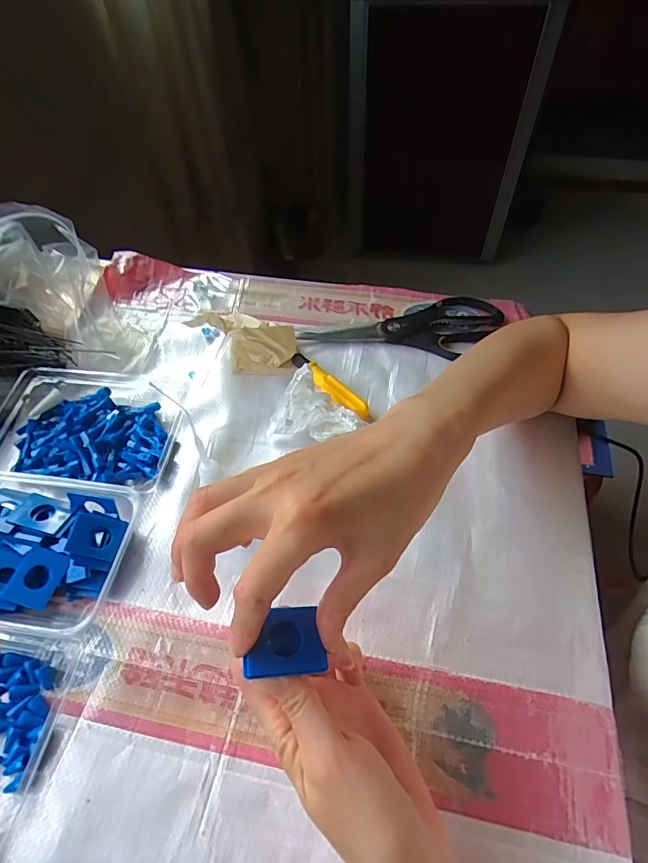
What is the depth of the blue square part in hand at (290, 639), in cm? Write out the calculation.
Opposite edges: (242, 659), (327, 659)
Real span across the view ≈ 4.5 cm
Apparent span = 327 - 242 = 85 px
Focal length ≈ 460 px
Distance = focal length * real span / apparent span = 460 * 4.5 / 85 = 24.4 cm
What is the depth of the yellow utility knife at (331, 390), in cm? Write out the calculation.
Opposite edges: (292, 358), (370, 419)
Real span across the view ≈ 9.8 cm
Apparent span = sqrt((370 - 292)^2 + (419 - 358)^2) = 99 px
Distance = focal length * real span / apparent span = 460 * 9.8 / 99 = 45.5 cm
